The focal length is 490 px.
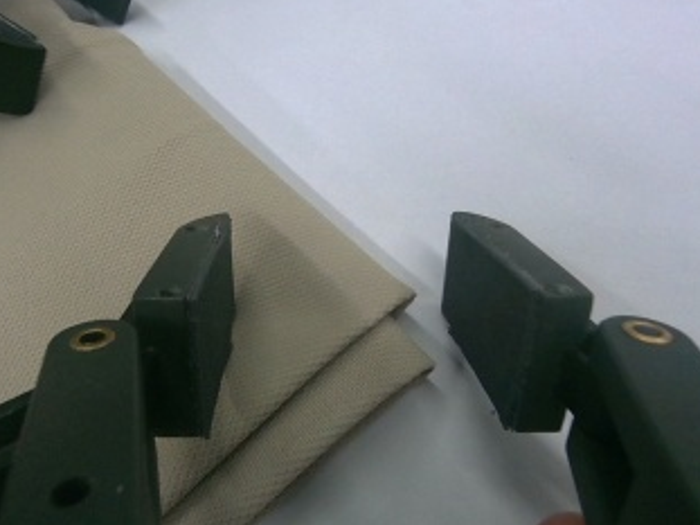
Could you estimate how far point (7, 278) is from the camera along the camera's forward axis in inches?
5.05

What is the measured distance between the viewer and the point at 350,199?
159mm

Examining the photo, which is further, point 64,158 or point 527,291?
point 64,158

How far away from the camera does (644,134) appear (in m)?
0.16

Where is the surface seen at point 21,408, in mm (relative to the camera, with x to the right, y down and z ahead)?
(-46, 21, 65)

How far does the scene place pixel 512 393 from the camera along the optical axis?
0.275ft

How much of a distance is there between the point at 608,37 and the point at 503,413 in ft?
0.50

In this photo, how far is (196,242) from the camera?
0.09 meters

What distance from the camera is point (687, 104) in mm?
163

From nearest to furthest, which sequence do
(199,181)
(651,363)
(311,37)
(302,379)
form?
(651,363), (302,379), (199,181), (311,37)

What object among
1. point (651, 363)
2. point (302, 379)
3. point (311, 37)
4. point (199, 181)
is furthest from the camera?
point (311, 37)

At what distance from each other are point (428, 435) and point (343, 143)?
0.321 ft

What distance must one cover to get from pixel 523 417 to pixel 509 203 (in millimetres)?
84

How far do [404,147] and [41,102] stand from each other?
13.7 cm

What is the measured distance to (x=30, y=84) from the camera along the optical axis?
6.47 inches

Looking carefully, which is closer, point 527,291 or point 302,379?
point 527,291

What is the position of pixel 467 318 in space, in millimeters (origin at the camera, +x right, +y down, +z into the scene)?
(23, 11, 101)

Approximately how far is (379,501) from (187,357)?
0.07 metres

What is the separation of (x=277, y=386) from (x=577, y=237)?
96 mm

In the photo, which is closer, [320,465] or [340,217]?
[320,465]

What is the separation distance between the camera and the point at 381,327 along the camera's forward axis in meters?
0.12

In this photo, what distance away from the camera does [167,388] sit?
7.7 cm

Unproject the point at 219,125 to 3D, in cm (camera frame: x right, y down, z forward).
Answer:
(-4.4, -4.7, 16.3)
